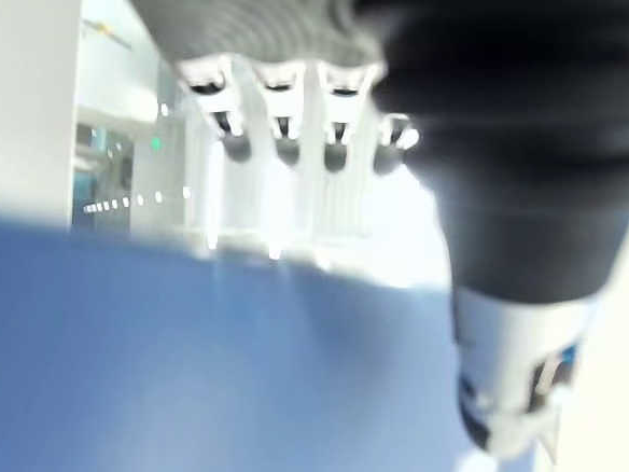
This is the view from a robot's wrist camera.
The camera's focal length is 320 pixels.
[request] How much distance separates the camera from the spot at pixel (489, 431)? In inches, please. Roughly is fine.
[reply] Roughly 5 inches
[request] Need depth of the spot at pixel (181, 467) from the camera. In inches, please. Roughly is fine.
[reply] Roughly 4 inches
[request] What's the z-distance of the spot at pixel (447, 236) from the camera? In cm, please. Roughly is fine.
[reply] Roughly 7 centimetres
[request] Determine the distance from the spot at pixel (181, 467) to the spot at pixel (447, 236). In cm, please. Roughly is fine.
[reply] Roughly 12 centimetres
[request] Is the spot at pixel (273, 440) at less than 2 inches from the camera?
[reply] No
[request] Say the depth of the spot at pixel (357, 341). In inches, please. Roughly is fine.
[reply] Roughly 7 inches
